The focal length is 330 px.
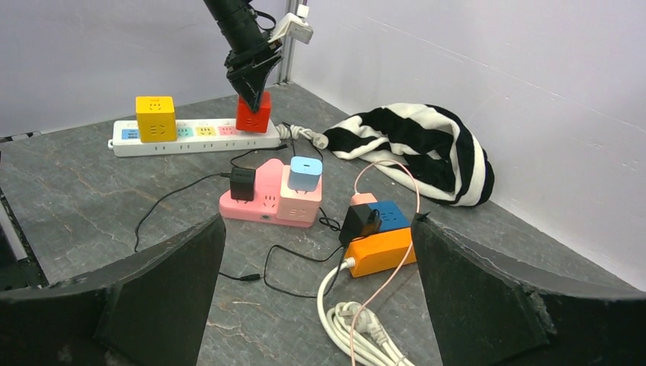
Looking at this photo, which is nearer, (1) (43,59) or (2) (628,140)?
(2) (628,140)

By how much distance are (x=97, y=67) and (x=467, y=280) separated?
0.797 meters

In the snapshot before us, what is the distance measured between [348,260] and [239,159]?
31.1 cm

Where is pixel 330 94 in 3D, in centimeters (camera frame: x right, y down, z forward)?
(2.7, -25.4, 93.9)

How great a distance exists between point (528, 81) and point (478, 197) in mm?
236

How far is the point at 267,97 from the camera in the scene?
619 mm

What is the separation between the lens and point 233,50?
54.0 centimetres

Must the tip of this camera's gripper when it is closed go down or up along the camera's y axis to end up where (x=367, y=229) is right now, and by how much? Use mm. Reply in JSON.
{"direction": "down", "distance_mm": 45}

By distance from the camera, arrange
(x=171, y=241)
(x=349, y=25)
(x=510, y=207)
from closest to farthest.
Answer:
1. (x=171, y=241)
2. (x=510, y=207)
3. (x=349, y=25)

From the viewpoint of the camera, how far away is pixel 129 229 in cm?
46.3

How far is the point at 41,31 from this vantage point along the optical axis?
1.869 ft

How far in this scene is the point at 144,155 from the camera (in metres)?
0.589

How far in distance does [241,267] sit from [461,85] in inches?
22.66

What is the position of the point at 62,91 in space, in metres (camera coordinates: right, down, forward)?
(-0.508, -0.181, 0.640)

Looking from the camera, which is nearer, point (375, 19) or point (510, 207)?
point (510, 207)

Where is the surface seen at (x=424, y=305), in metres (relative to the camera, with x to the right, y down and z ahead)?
(0.145, 0.171, 0.462)

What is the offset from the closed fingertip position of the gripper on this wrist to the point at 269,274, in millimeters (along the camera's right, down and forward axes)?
(-70, 106, 302)

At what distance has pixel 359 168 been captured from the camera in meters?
0.697

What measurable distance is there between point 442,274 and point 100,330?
97 mm

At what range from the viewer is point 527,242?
24.38 inches

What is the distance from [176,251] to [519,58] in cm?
70.9

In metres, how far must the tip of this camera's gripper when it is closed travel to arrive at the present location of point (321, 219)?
0.408

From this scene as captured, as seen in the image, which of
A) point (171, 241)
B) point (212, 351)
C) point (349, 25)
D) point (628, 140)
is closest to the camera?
point (171, 241)

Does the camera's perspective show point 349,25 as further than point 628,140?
Yes

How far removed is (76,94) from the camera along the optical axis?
2.159 ft

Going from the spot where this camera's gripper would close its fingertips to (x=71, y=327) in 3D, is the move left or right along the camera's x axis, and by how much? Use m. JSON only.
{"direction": "left", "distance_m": 0.043}

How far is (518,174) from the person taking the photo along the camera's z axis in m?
0.677
